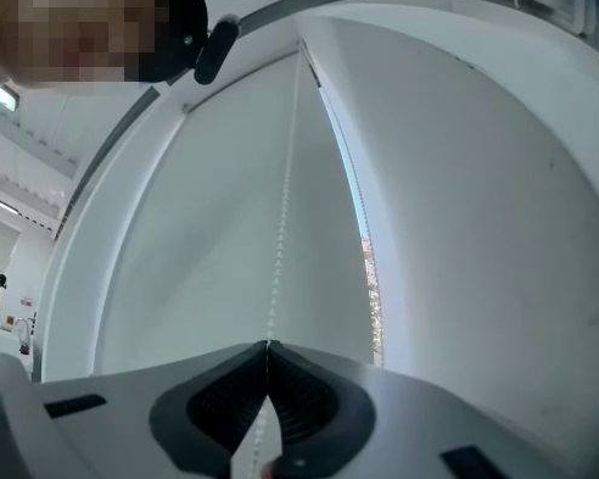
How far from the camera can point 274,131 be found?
393 millimetres

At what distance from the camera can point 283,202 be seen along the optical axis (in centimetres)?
29.1

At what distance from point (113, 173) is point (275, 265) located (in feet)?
2.257

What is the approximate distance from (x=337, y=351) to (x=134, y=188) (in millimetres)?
791

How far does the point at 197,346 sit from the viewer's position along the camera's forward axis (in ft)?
0.735

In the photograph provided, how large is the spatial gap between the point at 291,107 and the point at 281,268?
1.364 ft

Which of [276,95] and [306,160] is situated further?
[276,95]

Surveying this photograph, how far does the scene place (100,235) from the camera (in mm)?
376

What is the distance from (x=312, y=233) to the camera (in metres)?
0.253

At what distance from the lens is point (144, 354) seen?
0.242 m

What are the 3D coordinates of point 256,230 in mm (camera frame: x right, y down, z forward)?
(-68, -14, 284)

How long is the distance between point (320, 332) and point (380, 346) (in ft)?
0.215

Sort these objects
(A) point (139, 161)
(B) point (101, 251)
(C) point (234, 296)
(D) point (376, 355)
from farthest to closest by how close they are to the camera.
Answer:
(A) point (139, 161), (B) point (101, 251), (C) point (234, 296), (D) point (376, 355)

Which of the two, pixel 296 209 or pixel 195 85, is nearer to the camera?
pixel 296 209

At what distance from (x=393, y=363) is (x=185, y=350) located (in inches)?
11.40

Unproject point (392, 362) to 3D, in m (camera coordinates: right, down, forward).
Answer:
(0.100, 0.124, 0.161)

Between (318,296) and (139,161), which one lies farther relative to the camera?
(139,161)

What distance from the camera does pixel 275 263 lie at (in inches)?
9.81

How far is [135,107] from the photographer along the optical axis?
0.781 meters

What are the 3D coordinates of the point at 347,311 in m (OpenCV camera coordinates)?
(0.055, 0.080, 0.197)

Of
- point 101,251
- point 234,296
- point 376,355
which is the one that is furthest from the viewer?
point 101,251

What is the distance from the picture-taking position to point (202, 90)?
73.4cm
